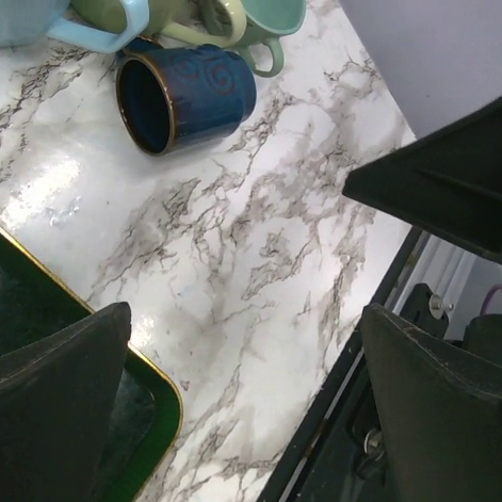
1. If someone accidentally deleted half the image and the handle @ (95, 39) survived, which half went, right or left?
Right.
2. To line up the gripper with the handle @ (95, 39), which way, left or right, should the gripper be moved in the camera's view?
Left.
